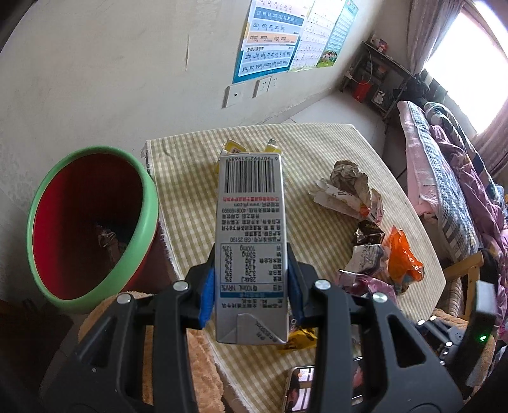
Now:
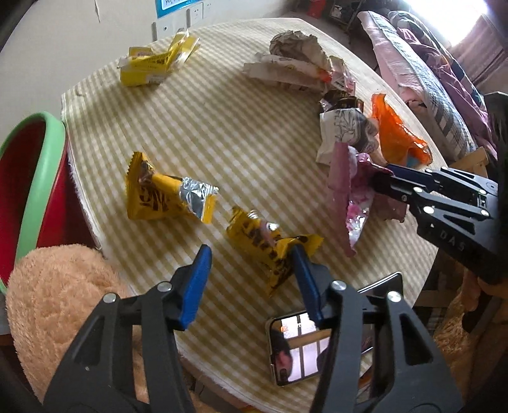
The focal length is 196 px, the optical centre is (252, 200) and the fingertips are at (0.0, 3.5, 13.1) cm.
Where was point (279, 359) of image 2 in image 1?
[291, 394]
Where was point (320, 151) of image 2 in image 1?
[346, 270]
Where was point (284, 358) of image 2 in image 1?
[294, 394]
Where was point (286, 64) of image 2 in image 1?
[341, 199]
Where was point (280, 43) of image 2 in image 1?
[341, 175]
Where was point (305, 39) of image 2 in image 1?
[359, 176]
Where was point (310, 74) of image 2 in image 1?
[355, 208]
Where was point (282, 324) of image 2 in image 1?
[299, 372]
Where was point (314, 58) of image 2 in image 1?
[361, 194]
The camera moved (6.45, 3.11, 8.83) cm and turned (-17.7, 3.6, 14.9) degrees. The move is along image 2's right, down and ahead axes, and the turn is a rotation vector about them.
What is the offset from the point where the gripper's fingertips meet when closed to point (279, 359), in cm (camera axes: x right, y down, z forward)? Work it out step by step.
In image 1: (291, 394)
Lens distortion: too large to triangulate
Depth by eye: about 11.6 cm
Right of the camera: about 2.1 cm
Down from the camera: about 12.6 cm
Offset = (right, down, depth) - fingertips = (2.1, 12.6, 11.6) - (0.0, 3.5, 13.1) = (2.1, 9.1, -1.5) cm
Would closing now pinch that exact spot? no
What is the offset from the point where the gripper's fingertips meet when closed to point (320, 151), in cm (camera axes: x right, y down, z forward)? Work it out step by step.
In image 1: (346, 270)
Lens distortion: too large to triangulate
Depth by eye: about 17.5 cm
Right of the camera: about 6.5 cm
Down from the camera: about -4.6 cm
Offset = (right, down, depth) - fingertips = (6.5, -4.6, 17.5) - (0.0, 3.5, 13.1) = (6.5, -8.1, 4.4) cm
Would closing now pinch that exact spot? no
